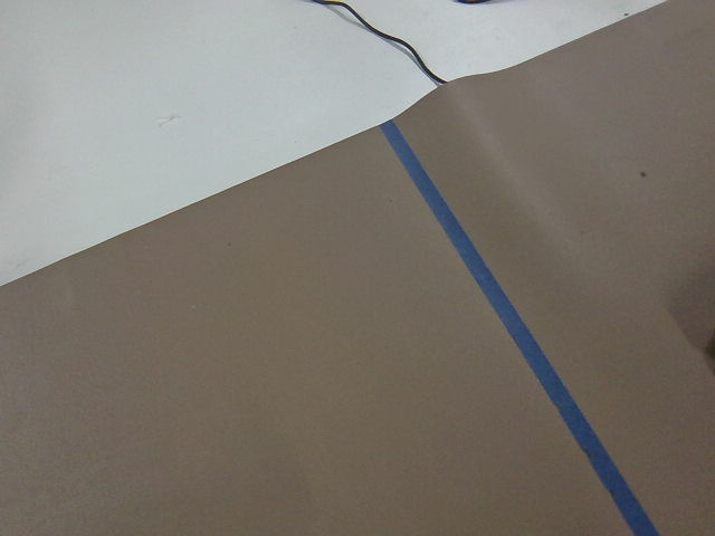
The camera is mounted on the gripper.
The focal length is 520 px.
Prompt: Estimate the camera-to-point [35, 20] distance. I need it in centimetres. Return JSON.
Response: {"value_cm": 61.2}

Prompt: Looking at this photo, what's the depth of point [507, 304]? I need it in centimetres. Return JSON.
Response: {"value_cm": 29.4}

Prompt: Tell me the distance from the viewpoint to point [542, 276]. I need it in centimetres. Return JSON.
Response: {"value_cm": 29.9}

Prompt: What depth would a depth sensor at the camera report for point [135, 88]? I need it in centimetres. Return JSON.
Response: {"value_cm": 54.7}

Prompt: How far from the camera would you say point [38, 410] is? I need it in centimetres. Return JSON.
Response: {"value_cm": 30.0}

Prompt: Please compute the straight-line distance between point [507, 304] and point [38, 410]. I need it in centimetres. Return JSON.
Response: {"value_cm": 27.7}

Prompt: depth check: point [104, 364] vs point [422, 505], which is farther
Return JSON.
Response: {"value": "point [104, 364]"}

